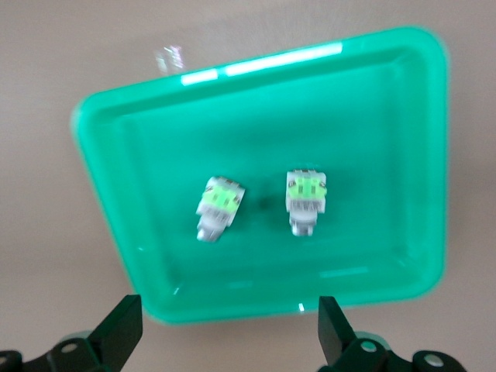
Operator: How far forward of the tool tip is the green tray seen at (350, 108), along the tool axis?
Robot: approx. 12.8 centimeters
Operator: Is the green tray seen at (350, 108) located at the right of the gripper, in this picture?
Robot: yes
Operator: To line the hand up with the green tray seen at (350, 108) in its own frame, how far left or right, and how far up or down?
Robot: right by 10.4 centimeters; up by 12.7 centimeters
